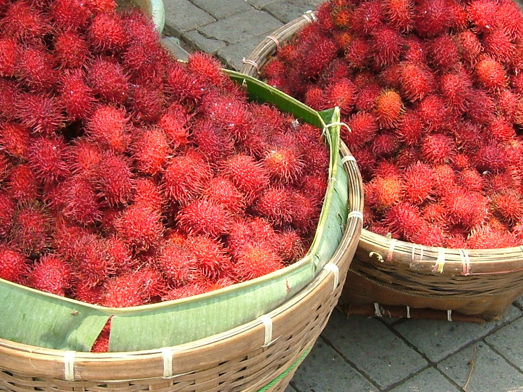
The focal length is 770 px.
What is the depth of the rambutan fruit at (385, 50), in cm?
222.5
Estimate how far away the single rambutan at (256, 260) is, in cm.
163.7
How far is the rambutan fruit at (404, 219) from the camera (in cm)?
214.6
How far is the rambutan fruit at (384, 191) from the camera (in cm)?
218.9
